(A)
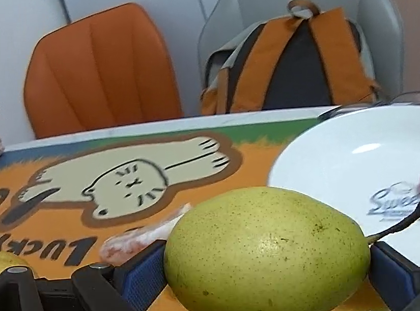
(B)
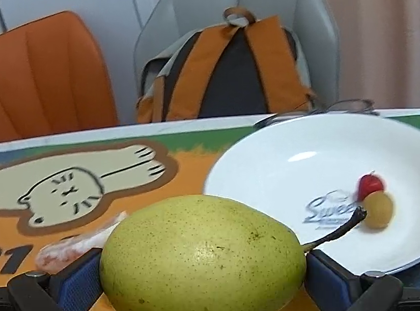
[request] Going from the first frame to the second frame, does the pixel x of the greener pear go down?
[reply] Yes.
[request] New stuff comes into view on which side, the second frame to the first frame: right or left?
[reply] Left.
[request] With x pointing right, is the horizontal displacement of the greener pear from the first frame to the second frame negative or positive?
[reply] Negative.
